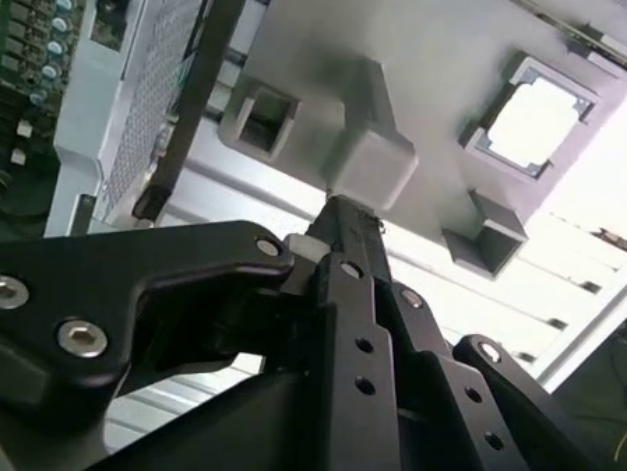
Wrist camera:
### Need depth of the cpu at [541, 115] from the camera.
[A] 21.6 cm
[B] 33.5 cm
B

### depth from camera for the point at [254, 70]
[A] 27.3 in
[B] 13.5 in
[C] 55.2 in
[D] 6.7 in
B

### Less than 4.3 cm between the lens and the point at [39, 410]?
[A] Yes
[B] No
B

